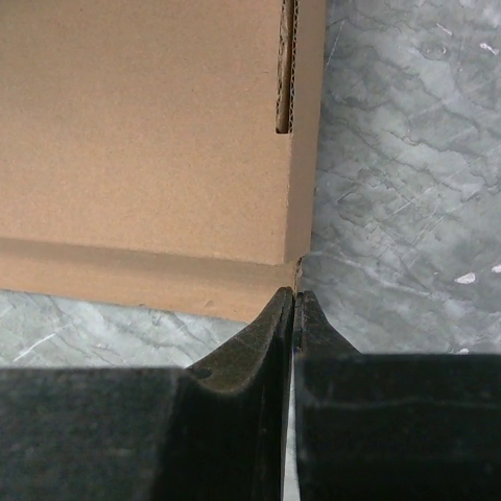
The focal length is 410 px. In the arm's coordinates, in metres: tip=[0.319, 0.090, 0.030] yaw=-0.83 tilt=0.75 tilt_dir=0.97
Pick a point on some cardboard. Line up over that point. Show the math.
Cardboard: at (143, 130)
Going straight down, the gripper lands at: (315, 280)
Error right in the picture ≈ -0.050 m
Error up in the picture ≈ 0.057 m
Picture right, in the arm's axes = (cos(yaw), sin(yaw)) = (cos(-0.83), sin(-0.83)) = (0.675, -0.738)
Picture up, in the arm's axes = (-sin(yaw), cos(yaw)) = (0.738, 0.675)
Move = error right × picture right + error up × picture up = -0.050 × (0.675, -0.738) + 0.057 × (0.738, 0.675) = (0.008, 0.075) m
New position = tip + move = (0.319, 0.090) + (0.008, 0.075) = (0.327, 0.165) m
Length of the move = √(0.008² + 0.075²) = 0.075 m
Lined up already (within 0.02 m)? 0.075 ≥ 0.02, so no
